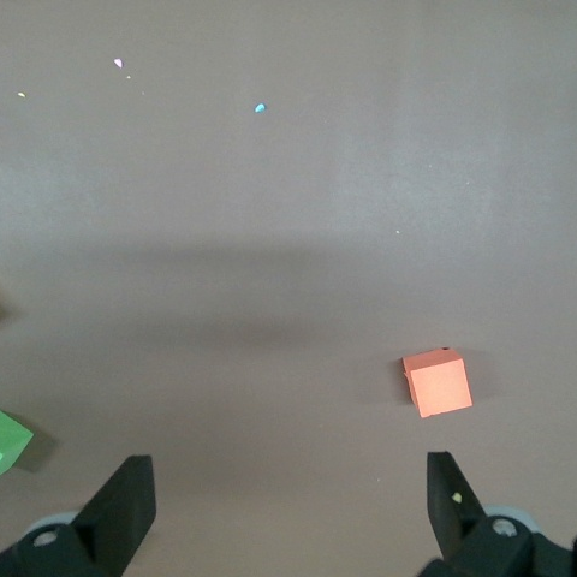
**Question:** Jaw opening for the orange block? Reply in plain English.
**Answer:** Best guess: 6.6 centimetres.

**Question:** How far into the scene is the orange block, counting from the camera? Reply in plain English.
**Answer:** Maybe 53.6 centimetres.

